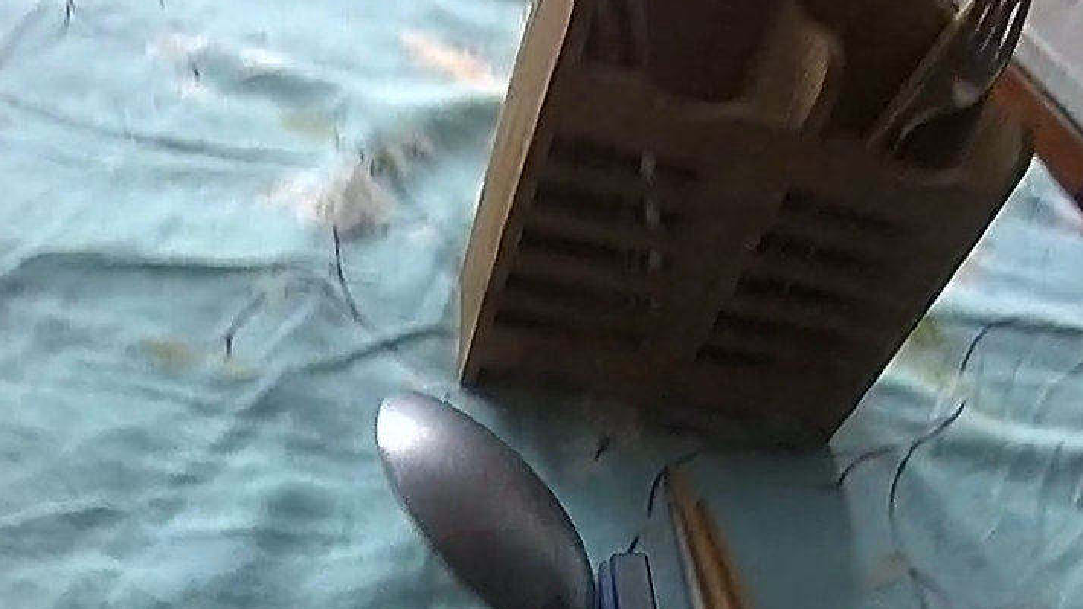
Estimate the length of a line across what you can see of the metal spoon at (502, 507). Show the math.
Physical size ≈ 1.4 cm
Edges: (440, 560), (539, 478)
Size in the image = √((539 - 440)² + (560 - 478)²) = 129 px
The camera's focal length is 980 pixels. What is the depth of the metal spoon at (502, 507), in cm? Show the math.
Distance = focal length · physical size / size in the image = 980 · 1.4 / 129 = 10.6 cm
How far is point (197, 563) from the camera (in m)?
0.23
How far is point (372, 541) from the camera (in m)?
0.26
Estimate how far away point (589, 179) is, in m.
0.27
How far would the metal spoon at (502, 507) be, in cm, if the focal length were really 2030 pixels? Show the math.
Distance = focal length · physical size / size in the image = 2030 · 1.4 / 129 = 22.0 cm
